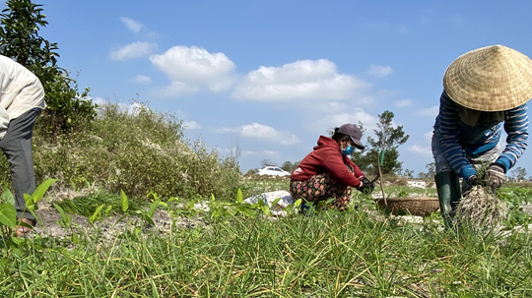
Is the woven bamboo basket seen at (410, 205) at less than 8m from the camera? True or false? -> true
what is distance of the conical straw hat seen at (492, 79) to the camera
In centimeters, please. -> approx. 237.3cm
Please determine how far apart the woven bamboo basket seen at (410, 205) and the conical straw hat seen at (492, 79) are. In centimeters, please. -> approx. 146.5cm
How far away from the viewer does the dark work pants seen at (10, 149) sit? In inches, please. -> approx. 104.6in
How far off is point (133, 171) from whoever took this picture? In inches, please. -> approx. 188.0in
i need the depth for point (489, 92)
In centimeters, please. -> approx. 238.0cm
